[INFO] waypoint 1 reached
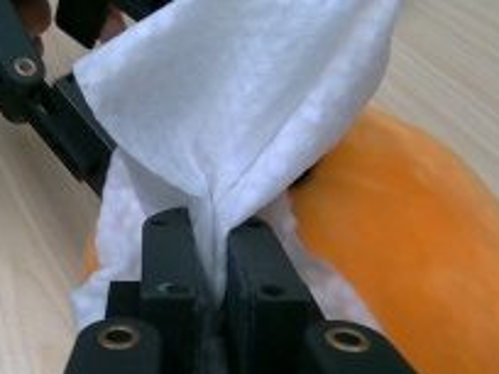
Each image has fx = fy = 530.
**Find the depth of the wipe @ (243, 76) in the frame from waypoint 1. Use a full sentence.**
Seen from the camera, the wipe @ (243, 76) in the frame from waypoint 1 lies at a depth of 10.2 cm.

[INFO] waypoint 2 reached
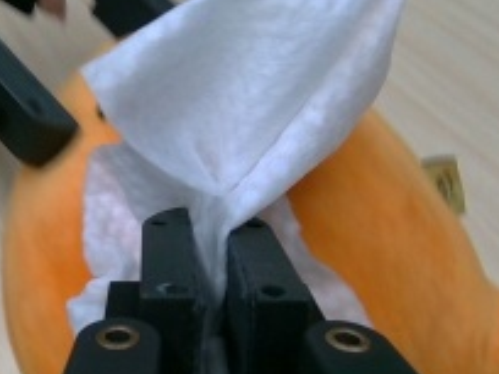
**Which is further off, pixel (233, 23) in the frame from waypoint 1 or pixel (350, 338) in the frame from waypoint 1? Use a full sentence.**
Of pixel (233, 23) in the frame from waypoint 1 and pixel (350, 338) in the frame from waypoint 1, the one farther from the camera is pixel (233, 23) in the frame from waypoint 1.

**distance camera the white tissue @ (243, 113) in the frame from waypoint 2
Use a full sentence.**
The picture puts the white tissue @ (243, 113) in the frame from waypoint 2 at a depth of 10.3 cm.

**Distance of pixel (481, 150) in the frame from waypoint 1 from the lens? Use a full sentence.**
Along the camera's viewing axis, pixel (481, 150) in the frame from waypoint 1 is 27.9 cm out.

